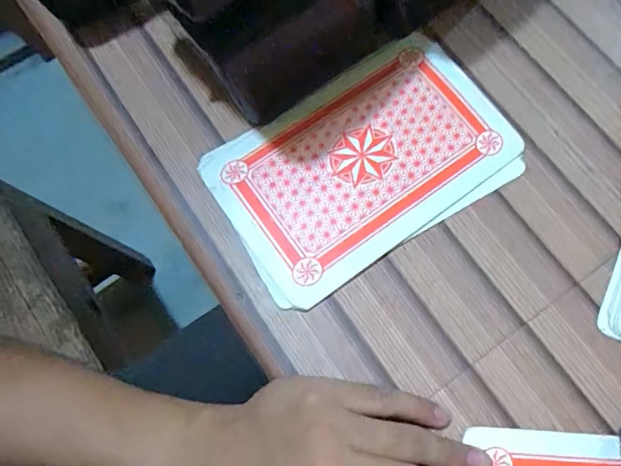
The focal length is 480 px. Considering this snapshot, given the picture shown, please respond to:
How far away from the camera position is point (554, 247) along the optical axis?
282 mm

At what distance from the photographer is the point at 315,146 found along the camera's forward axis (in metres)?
0.324

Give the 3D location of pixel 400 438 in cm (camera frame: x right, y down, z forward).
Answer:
(4.6, 10.4, 23.2)

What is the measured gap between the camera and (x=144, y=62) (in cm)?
38.9

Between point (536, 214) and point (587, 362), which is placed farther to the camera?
point (536, 214)

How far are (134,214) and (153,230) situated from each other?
62 mm

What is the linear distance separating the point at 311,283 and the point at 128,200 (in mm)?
1042

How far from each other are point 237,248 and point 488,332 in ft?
0.547

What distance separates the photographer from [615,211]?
0.282 metres

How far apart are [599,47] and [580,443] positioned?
279 mm

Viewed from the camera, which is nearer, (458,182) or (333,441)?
(333,441)

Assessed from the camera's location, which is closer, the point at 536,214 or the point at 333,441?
the point at 333,441

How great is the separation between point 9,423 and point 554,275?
35.1 cm

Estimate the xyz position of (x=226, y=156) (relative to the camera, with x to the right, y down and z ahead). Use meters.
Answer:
(-0.053, -0.050, 0.337)

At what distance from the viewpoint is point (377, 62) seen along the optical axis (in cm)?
34.2

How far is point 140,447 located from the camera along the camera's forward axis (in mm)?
292

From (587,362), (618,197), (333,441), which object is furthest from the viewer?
(618,197)

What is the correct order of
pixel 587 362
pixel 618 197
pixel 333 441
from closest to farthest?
pixel 333 441, pixel 587 362, pixel 618 197

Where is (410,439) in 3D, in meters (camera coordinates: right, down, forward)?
(0.051, 0.105, 0.232)

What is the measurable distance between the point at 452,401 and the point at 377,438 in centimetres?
5.7

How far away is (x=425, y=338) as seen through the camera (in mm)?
279

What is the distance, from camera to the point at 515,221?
0.958ft

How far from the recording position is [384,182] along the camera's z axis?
30.8cm
